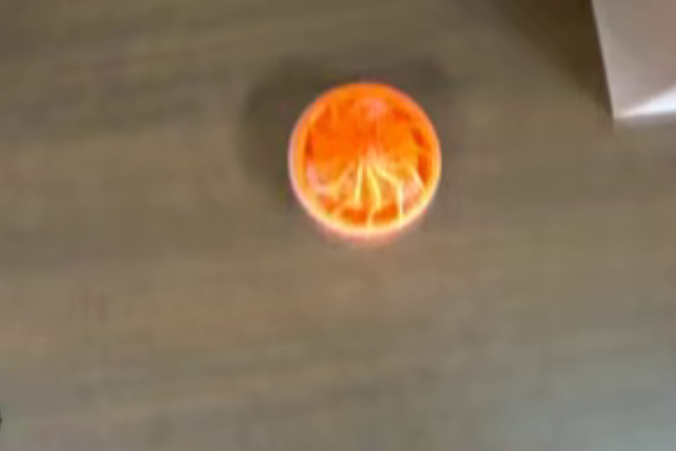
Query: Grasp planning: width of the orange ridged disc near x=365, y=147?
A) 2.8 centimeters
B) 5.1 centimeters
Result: B
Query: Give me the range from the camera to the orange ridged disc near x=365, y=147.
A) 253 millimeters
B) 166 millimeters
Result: A
